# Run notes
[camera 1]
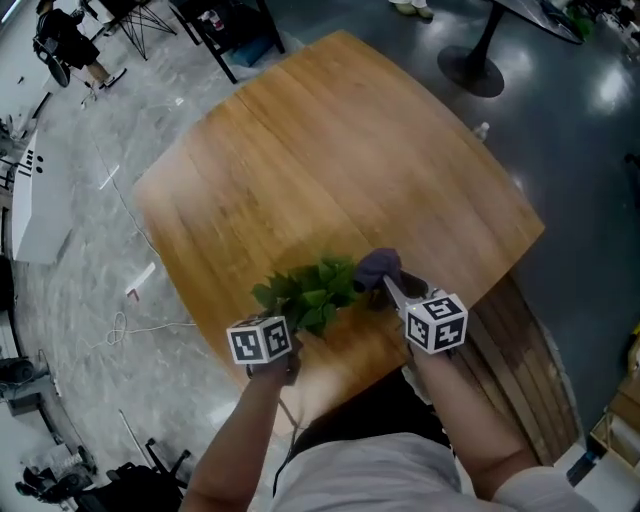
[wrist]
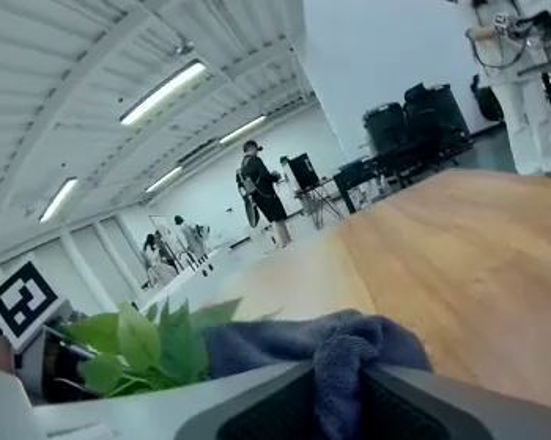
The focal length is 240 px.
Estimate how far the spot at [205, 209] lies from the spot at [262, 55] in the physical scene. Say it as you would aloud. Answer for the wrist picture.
twelve feet

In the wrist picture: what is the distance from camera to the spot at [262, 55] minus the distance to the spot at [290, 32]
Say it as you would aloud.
two feet

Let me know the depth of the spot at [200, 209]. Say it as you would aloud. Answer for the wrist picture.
nineteen feet

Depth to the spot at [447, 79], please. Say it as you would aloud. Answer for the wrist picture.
ten feet

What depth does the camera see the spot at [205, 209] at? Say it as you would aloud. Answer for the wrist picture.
nineteen feet

